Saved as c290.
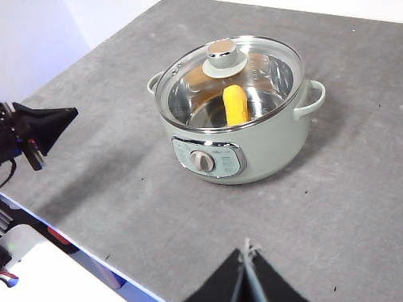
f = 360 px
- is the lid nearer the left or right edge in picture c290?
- right
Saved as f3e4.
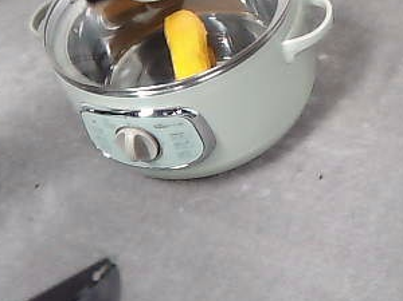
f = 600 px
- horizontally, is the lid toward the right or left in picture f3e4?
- left
